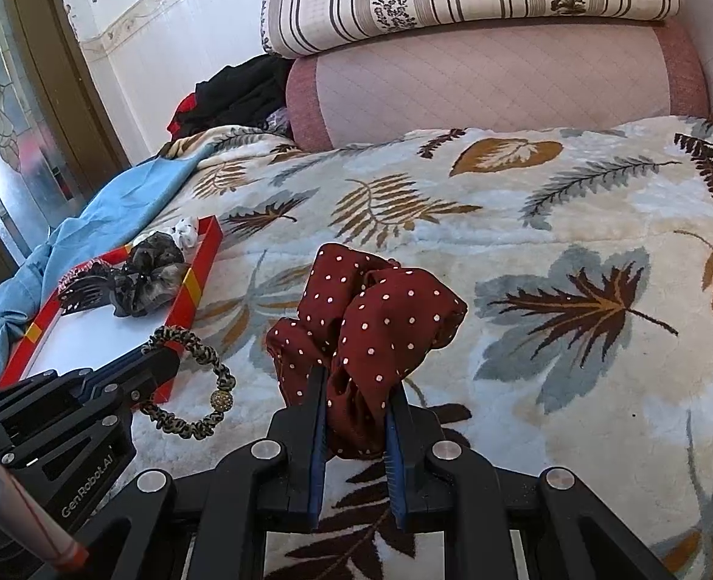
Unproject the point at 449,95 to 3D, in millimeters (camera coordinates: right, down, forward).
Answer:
(154, -315, 539)

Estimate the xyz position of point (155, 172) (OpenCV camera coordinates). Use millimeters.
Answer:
(-459, -266, 735)

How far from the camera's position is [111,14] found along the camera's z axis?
33.22 inches

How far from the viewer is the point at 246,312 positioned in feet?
1.038

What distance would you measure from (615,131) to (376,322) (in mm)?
554

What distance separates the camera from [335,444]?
0.104 m

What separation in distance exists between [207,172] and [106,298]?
0.384 meters

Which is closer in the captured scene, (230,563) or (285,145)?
(230,563)

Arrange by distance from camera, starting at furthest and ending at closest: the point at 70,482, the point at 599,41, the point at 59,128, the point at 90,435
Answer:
the point at 59,128, the point at 599,41, the point at 90,435, the point at 70,482

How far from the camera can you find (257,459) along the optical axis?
74mm

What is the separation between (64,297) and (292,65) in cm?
64.8

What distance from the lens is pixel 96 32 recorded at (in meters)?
0.892

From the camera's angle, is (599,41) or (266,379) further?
(599,41)

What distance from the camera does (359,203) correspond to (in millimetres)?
416

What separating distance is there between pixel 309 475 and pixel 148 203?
698mm

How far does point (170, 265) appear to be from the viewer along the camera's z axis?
343 mm

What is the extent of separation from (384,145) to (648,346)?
49.0cm

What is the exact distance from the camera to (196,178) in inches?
26.25

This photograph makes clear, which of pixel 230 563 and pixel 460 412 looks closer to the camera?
pixel 230 563

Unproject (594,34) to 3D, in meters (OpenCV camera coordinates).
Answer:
(0.377, -0.396, 0.393)

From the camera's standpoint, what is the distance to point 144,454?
8.30 inches

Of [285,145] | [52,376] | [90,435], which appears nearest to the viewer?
[90,435]

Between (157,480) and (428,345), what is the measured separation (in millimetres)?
84
